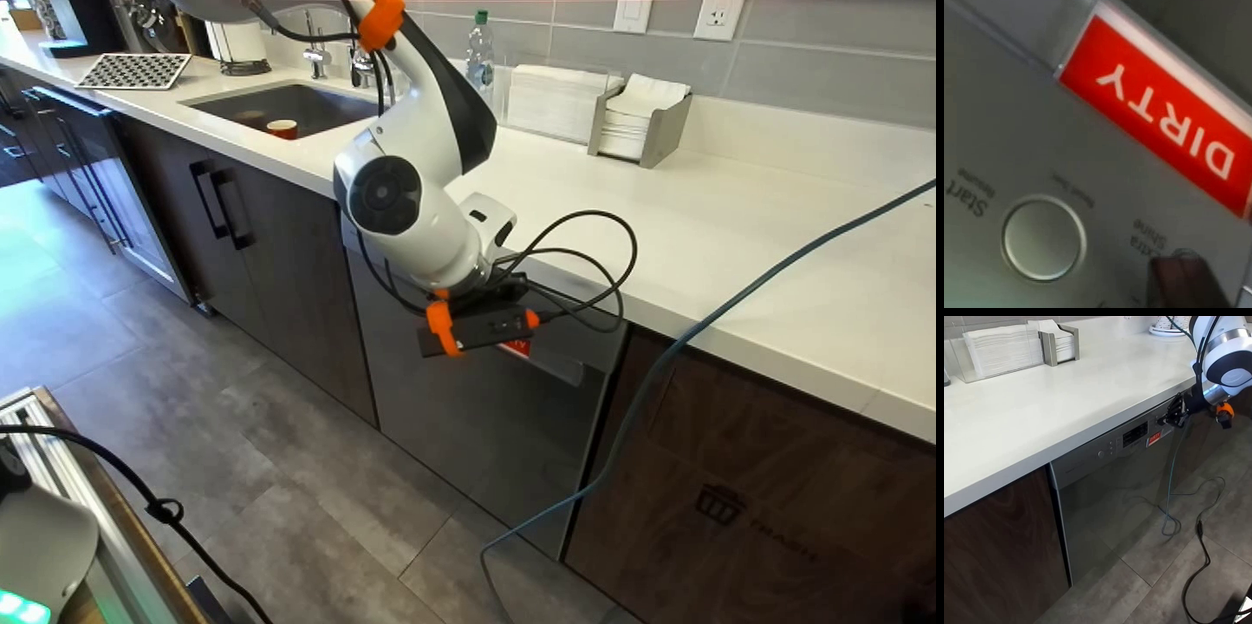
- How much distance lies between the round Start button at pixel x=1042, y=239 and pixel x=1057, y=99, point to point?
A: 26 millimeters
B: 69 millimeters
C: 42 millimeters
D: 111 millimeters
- C
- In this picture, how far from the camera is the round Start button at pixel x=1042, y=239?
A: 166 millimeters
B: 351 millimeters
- A
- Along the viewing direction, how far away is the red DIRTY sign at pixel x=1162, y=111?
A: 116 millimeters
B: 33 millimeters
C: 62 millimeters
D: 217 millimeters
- D
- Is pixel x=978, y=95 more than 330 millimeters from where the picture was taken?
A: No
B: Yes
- A
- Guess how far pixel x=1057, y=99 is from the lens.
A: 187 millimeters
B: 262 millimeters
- A
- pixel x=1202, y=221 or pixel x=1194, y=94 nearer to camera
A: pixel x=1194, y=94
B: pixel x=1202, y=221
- B
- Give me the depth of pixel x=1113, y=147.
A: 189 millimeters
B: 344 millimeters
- A
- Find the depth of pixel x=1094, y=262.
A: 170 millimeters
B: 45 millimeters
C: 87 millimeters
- A
